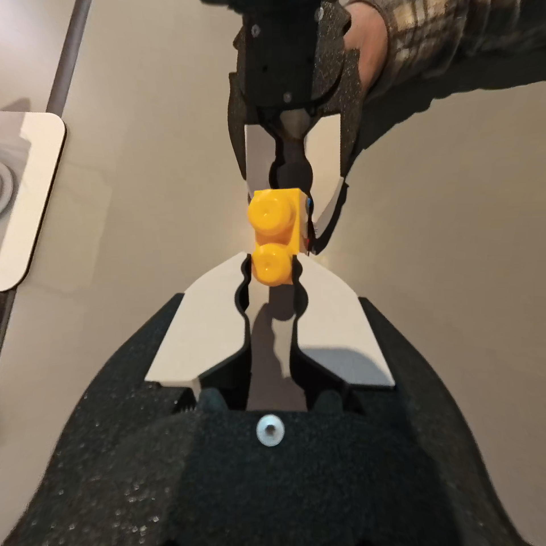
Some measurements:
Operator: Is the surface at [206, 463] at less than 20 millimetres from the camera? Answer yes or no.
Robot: No
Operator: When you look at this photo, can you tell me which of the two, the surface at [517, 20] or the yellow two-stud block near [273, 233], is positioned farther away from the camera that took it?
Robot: The surface at [517, 20]
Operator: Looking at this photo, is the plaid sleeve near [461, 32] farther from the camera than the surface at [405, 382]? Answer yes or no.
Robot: Yes
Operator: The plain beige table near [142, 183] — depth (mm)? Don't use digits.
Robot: Two hundred sixty-eight millimetres
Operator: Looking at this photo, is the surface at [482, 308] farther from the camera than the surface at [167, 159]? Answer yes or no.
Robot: No
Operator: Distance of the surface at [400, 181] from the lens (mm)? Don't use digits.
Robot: Two hundred forty-two millimetres
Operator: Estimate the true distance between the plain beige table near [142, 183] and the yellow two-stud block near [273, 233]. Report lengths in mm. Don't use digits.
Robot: Two hundred seventeen millimetres
